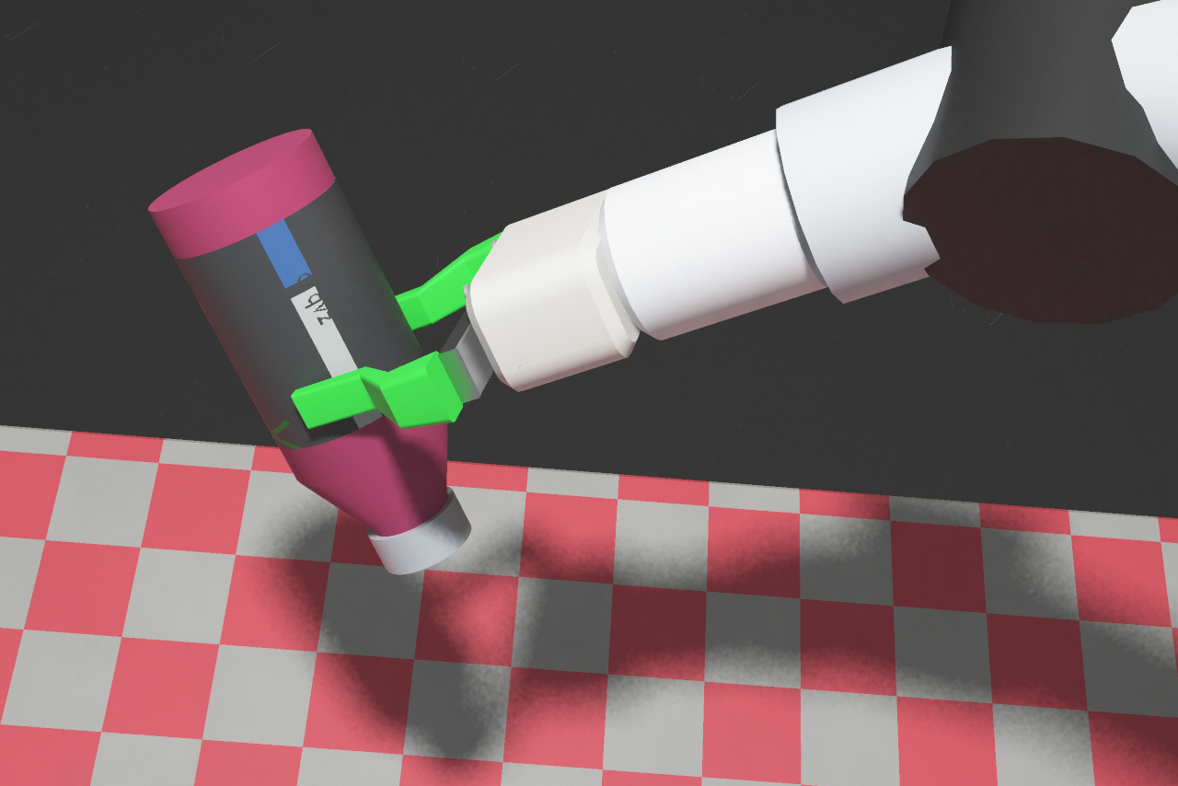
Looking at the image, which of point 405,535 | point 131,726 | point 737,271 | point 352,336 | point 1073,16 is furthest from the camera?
point 131,726

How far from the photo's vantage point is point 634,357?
6.023 ft

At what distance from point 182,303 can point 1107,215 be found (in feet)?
5.148

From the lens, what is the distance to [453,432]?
1.776m

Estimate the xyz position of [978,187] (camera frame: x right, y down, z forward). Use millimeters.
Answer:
(93, -49, 386)

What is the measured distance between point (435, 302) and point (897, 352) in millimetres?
1415

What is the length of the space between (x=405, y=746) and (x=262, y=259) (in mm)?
330

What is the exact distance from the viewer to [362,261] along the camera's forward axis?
46.5 cm

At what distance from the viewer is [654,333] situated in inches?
17.46

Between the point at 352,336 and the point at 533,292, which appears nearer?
the point at 533,292

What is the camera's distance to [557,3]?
82.26 inches

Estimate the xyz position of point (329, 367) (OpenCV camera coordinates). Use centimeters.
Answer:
(-7.4, -0.7, 45.9)

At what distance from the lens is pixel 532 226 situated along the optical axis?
46.5 centimetres

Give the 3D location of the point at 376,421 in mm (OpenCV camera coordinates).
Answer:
(-62, 8, 467)

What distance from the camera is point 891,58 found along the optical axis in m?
2.077

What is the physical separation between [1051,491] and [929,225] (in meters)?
1.452

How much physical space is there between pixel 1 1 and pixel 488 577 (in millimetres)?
1571

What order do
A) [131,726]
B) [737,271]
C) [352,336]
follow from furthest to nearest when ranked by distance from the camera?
[131,726]
[352,336]
[737,271]

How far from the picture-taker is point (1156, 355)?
1878 mm

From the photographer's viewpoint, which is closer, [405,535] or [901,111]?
[901,111]

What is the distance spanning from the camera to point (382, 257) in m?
1.882

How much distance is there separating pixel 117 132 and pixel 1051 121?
1737 mm
